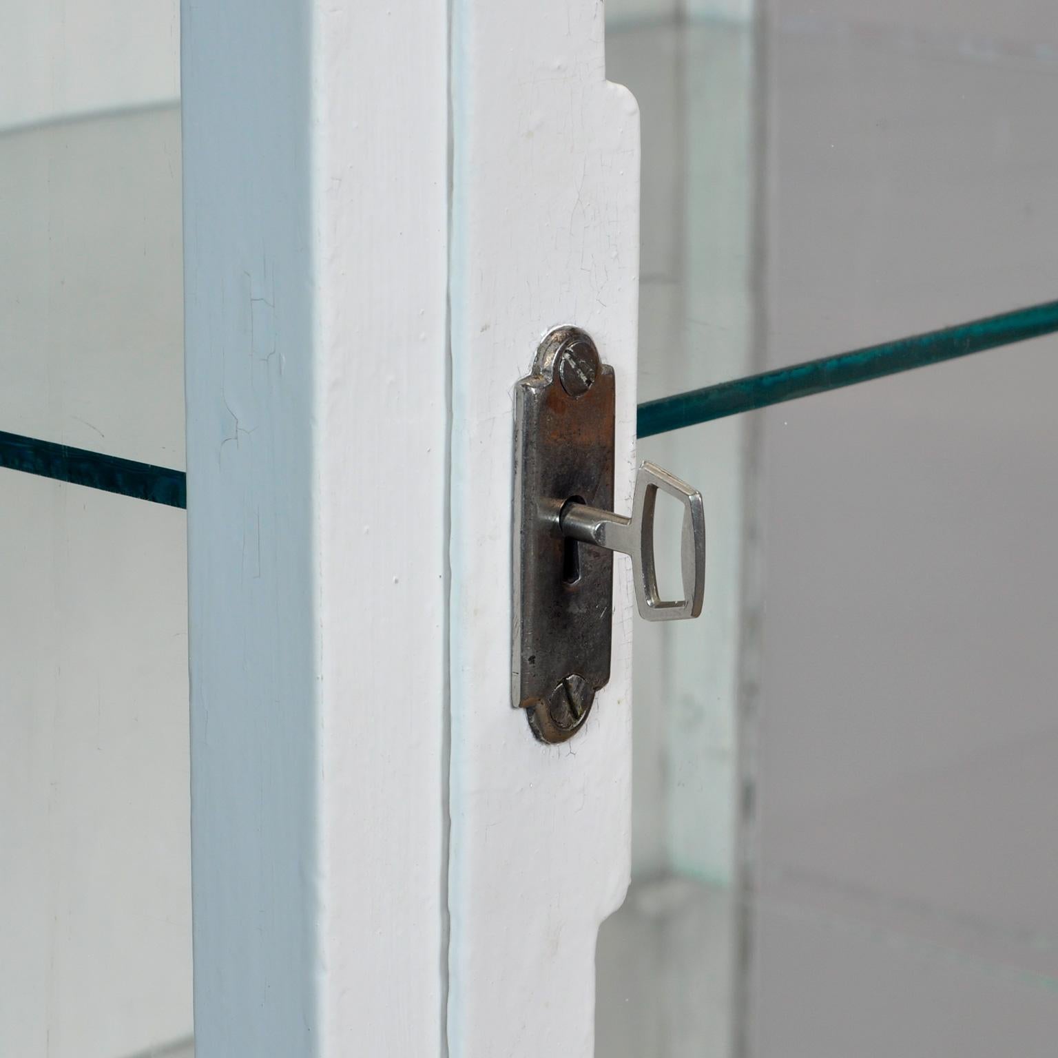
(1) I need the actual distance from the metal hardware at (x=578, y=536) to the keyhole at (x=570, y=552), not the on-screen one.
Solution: 5 mm.
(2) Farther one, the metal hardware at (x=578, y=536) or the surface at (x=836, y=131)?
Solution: The surface at (x=836, y=131).
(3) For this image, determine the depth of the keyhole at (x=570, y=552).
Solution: 391 mm.
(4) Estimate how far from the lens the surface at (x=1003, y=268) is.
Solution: 482 mm.
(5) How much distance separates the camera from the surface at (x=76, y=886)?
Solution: 432 mm.
